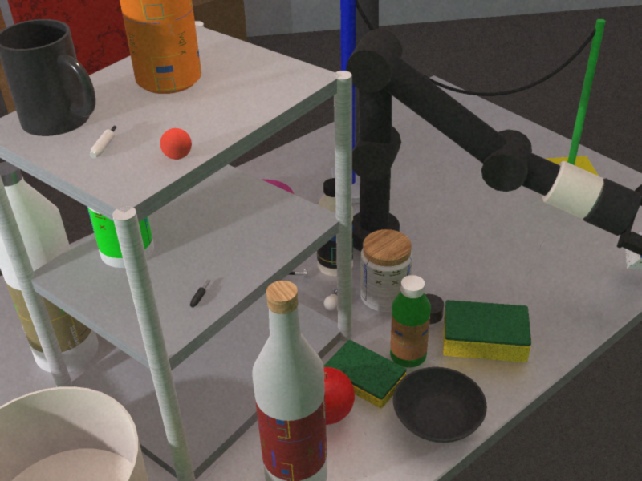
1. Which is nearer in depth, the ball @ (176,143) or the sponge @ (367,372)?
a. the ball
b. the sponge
a.
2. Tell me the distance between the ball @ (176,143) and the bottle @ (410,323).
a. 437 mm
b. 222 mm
a.
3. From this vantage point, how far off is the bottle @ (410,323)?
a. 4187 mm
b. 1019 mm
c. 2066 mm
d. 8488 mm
b.
